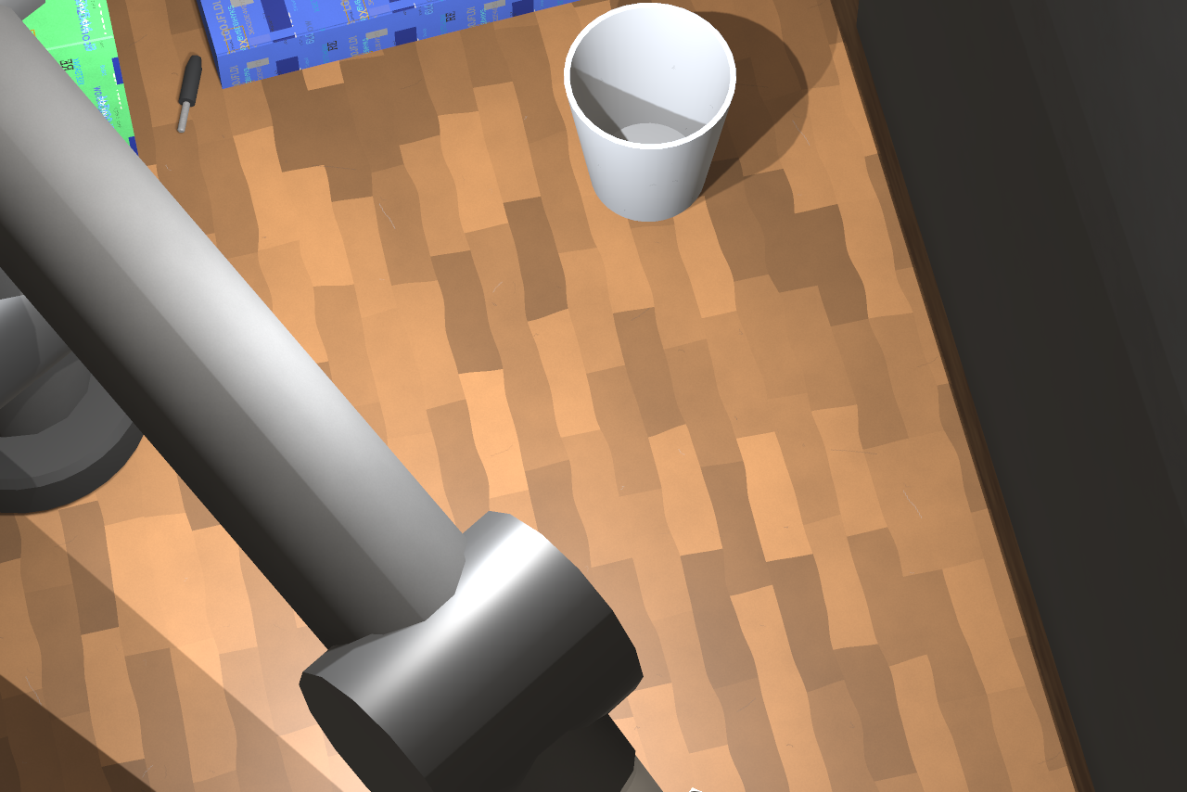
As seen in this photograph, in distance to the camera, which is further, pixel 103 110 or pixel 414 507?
pixel 103 110

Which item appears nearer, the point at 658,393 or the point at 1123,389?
the point at 658,393

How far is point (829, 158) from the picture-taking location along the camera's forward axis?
2037 millimetres

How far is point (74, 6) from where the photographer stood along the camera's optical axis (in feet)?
6.047

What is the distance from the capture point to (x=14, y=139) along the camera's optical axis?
1.622 meters

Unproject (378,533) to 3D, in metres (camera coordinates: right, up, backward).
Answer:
(-0.090, -0.058, -1.616)

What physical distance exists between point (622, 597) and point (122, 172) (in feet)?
1.337

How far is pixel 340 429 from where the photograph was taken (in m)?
1.629

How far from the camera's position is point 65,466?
1915 mm

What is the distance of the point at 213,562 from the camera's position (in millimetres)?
1929

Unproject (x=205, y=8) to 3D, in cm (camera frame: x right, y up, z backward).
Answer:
(-20.6, 20.6, -204.1)

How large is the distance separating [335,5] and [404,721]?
22.52 inches

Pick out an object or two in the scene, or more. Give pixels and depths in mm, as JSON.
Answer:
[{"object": "plug", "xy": [189, 89], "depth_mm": 2046}]

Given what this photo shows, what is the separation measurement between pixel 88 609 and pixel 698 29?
1.404 feet

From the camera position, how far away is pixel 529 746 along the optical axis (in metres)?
1.612

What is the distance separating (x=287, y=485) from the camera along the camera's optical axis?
5.300 feet

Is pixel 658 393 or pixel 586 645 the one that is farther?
pixel 658 393

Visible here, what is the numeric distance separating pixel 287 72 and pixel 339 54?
3.0 cm
